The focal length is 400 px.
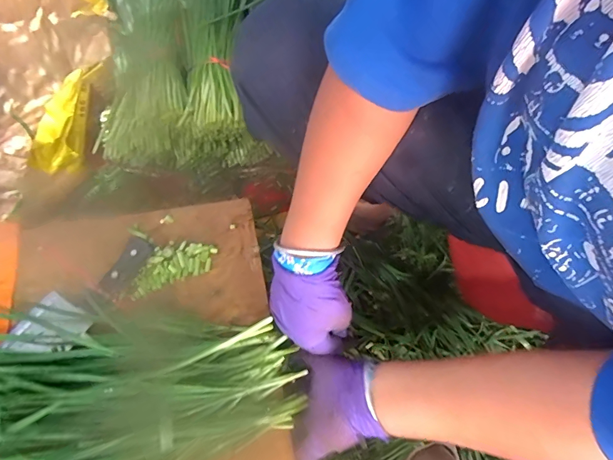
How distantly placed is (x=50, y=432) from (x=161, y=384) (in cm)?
11.3

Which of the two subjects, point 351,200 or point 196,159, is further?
point 196,159

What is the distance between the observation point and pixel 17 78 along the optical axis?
0.88 meters

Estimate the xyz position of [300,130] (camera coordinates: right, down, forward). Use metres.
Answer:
(-0.006, -0.101, 0.406)

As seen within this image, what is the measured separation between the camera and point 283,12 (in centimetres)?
36.8

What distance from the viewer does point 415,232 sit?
26.59 inches

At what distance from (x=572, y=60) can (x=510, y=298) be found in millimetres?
347

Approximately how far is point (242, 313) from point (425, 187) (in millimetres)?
251

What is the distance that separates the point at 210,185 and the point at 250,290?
410 millimetres

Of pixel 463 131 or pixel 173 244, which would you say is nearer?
pixel 463 131

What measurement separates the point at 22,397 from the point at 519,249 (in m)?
0.48

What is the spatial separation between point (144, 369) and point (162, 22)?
1.698 feet

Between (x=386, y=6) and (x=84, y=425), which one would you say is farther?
(x=84, y=425)

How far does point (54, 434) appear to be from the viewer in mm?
388

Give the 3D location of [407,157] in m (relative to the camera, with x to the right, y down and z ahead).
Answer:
(0.099, -0.071, 0.390)

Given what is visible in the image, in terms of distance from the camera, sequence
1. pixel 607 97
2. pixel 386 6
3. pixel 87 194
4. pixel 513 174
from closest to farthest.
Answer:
pixel 607 97 < pixel 386 6 < pixel 513 174 < pixel 87 194

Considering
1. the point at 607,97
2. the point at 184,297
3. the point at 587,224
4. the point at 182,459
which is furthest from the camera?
the point at 184,297

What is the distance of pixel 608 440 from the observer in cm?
24.9

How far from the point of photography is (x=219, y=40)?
1.998 ft

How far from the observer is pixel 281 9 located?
1.216 ft

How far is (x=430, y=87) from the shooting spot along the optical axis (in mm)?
300

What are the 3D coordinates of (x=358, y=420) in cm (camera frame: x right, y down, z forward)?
(4.7, 17.2, 36.2)

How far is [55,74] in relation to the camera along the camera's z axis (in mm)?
863
